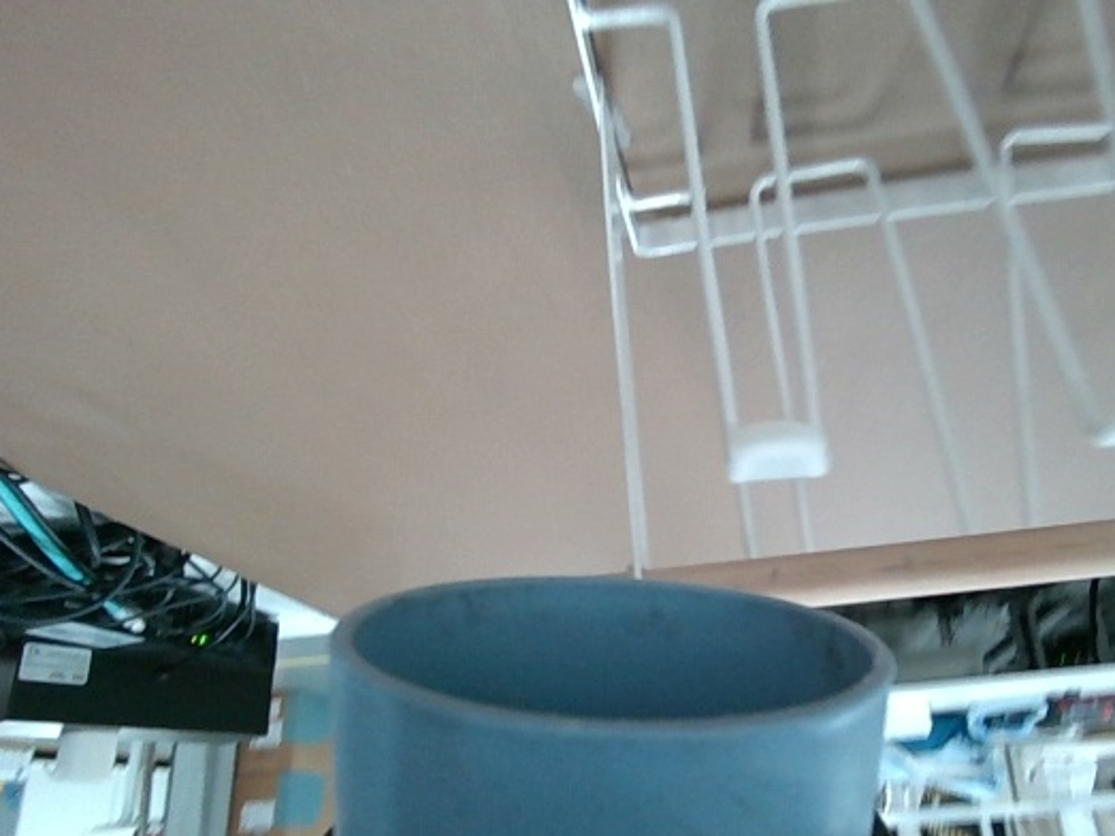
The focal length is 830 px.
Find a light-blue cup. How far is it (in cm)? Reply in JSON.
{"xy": [608, 779], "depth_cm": 8.6}
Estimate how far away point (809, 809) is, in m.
0.095
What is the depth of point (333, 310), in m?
0.363
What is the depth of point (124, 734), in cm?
77.0
